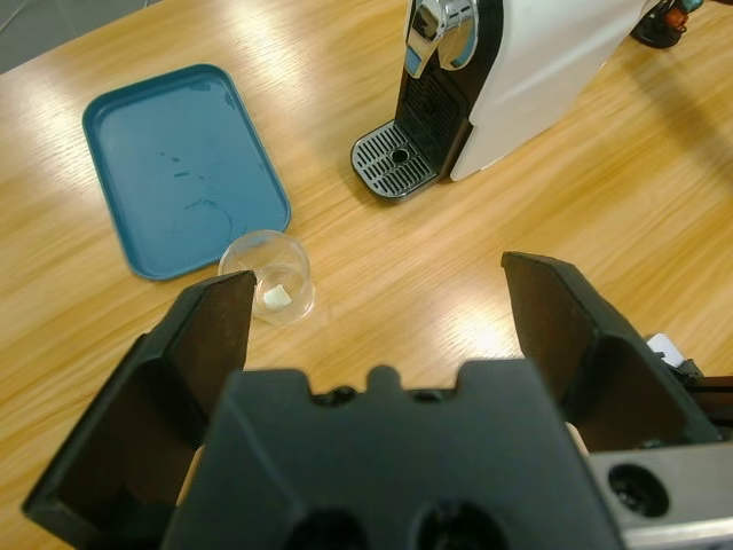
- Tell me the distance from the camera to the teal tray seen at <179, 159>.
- roughly 0.379 metres
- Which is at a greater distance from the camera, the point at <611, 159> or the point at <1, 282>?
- the point at <611, 159>
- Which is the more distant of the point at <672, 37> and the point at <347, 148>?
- the point at <672, 37>
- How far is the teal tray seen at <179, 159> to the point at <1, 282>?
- roughly 0.216 metres
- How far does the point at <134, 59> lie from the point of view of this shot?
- roughly 0.402 metres
